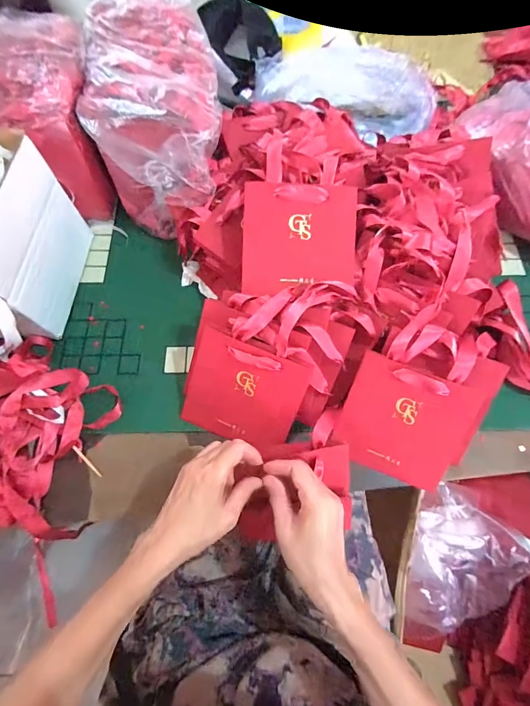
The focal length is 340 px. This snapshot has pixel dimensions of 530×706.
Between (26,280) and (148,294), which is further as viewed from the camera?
(148,294)

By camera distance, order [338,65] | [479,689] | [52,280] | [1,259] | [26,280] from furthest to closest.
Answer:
[479,689] > [338,65] > [52,280] > [26,280] > [1,259]

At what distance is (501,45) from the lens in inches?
28.10

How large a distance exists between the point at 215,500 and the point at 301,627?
0.272m

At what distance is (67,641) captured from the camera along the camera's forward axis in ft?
0.938

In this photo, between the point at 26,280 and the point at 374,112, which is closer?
the point at 26,280

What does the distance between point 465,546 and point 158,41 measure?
0.917m

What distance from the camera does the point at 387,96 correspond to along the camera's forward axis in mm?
621

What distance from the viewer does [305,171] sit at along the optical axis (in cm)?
43.9

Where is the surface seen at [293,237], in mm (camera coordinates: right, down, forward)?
(36, -143, 428)

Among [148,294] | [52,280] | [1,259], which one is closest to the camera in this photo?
[1,259]

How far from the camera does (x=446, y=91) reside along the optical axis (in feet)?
2.222

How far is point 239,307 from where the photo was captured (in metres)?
0.414

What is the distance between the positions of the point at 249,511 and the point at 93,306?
37.9 cm

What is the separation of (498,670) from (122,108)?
3.811 ft

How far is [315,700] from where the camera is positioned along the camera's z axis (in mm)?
377

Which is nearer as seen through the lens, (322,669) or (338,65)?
(322,669)

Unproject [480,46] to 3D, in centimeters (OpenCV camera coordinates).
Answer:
(45.4, -64.8, 72.6)

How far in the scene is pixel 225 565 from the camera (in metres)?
0.458

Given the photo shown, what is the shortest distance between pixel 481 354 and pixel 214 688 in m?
0.490

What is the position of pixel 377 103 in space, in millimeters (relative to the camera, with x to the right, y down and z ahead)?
(207, -460, 634)

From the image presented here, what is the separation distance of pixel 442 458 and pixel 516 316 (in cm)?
22.6

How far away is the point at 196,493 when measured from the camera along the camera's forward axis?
0.327m
